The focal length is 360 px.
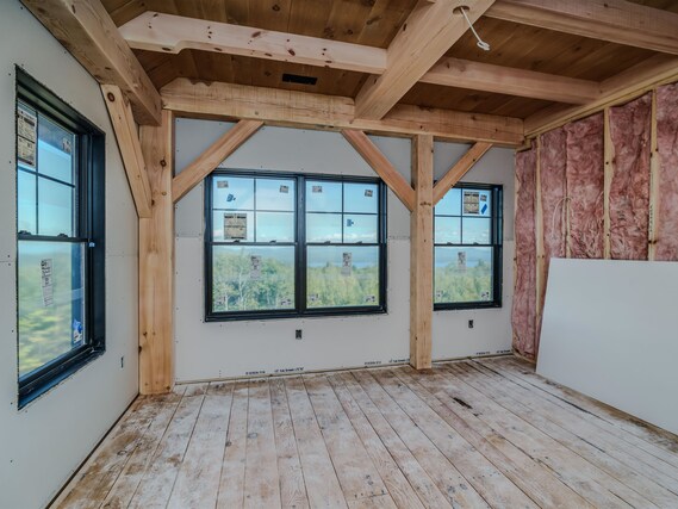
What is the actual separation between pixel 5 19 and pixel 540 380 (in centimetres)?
455

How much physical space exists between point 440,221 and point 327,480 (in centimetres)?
303

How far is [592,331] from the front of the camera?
3214 mm

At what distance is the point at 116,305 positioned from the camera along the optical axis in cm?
279

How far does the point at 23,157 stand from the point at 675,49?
398 cm

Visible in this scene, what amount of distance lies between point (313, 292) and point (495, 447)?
2.17m

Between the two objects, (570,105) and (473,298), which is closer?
(570,105)

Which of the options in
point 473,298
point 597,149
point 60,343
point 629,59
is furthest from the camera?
point 473,298

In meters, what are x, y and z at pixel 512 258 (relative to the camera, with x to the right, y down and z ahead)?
(2.16, 0.04, 4.40)

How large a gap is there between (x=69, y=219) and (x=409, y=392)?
2.94 meters

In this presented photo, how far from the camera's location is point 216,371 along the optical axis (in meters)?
3.60

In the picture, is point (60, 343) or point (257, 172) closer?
point (60, 343)

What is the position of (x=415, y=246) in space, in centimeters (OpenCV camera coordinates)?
(84, -9, 396)

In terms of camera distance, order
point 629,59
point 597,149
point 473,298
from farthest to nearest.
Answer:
point 473,298, point 597,149, point 629,59

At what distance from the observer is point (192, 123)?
11.6 ft

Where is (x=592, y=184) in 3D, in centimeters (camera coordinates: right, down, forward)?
(247, -68, 342)

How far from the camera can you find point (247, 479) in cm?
209

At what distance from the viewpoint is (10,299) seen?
5.33 feet

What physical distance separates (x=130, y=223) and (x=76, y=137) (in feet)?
2.67

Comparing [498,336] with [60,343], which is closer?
[60,343]

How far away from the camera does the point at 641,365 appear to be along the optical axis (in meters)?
2.75

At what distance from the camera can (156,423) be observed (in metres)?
2.77

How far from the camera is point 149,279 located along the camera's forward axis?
3267 millimetres
